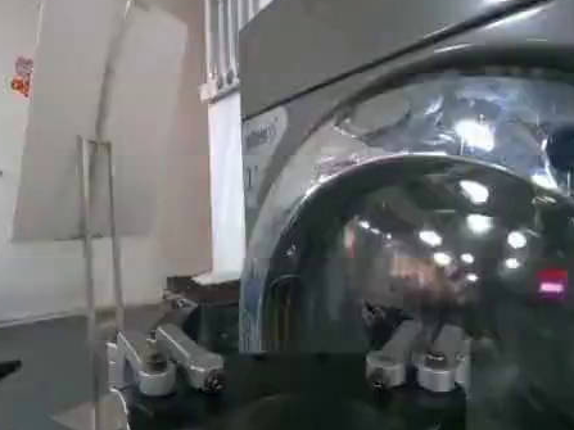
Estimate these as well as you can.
Distance, the point at x=475, y=159 to the point at x=39, y=170? Answer in cm. Answer: 119.9 cm
Tell me the distance from the viewpoint to the point at x=330, y=236. Answer in cm. Answer: 48.9 cm
Say whether the point at x=475, y=159 sits closer to the lens than the point at x=278, y=95 does. Answer: Yes
